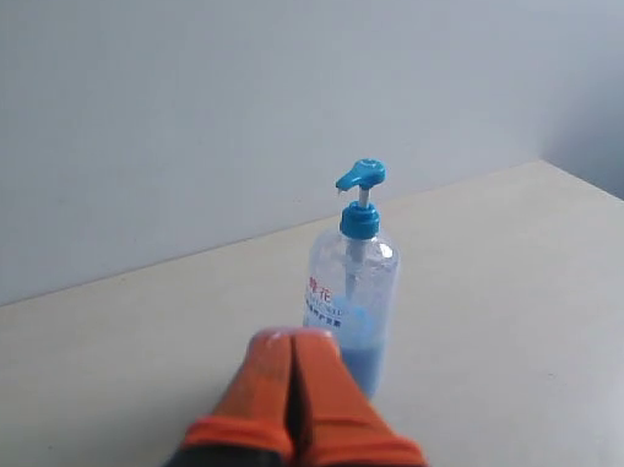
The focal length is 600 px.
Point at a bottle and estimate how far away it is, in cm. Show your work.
Pixel: (354, 261)
Endpoints: (339, 348), (372, 159)
Size in the image = √((372 - 339)² + (348 - 159)²) = 192 px
Real size ≈ 18.1 cm
Distance = focal length × real size / size in the image = 600 × 18.1 / 192 = 56.6 cm
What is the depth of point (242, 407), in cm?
8.7
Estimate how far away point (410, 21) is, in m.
0.795
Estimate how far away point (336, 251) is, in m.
0.527
